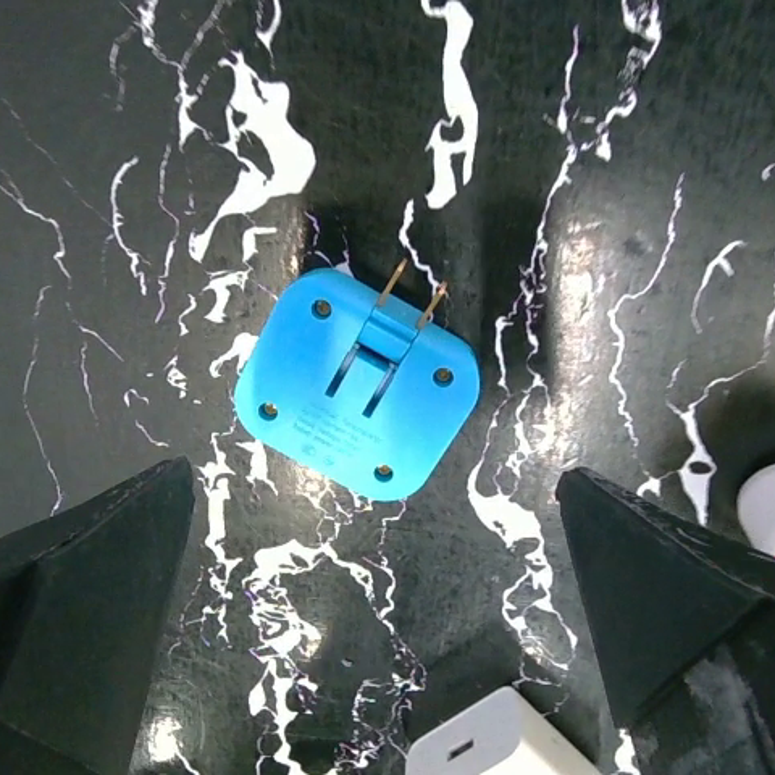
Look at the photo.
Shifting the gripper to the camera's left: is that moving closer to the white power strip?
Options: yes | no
no
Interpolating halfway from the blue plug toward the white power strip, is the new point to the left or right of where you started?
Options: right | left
right
